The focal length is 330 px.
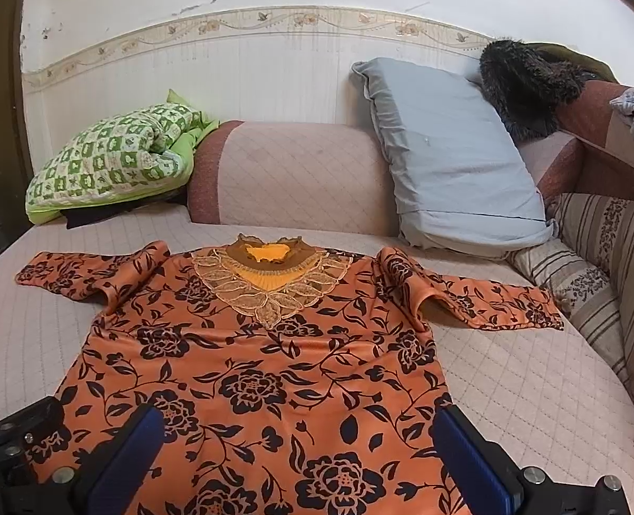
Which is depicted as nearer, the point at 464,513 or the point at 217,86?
the point at 464,513

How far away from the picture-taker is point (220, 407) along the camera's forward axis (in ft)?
0.837

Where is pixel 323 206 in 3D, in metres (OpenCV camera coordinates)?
(0.015, -0.117, 0.750)

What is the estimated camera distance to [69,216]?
25.18 inches

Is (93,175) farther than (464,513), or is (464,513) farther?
(93,175)

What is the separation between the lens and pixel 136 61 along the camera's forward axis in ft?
2.658

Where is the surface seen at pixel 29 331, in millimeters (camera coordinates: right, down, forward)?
(-363, 79, 285)

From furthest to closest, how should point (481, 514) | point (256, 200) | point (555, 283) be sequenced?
point (256, 200) > point (555, 283) > point (481, 514)

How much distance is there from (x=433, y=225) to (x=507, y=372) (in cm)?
33.7

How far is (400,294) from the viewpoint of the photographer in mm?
436

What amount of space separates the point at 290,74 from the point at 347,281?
0.719 meters

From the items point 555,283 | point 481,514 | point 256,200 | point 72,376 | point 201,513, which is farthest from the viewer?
point 256,200

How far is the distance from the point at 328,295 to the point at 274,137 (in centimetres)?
48.8

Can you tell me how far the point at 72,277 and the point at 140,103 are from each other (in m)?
0.748

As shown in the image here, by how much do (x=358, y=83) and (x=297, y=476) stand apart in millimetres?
979

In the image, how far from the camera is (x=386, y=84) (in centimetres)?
69.9

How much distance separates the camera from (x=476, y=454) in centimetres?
8.0

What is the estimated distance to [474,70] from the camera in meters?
0.841

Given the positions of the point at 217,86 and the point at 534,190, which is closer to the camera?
the point at 534,190

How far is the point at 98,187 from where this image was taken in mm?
640

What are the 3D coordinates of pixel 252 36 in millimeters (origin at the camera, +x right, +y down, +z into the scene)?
(-175, -678, 806)

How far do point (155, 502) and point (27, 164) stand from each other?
132.6cm

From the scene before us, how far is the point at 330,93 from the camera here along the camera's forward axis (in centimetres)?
89.8
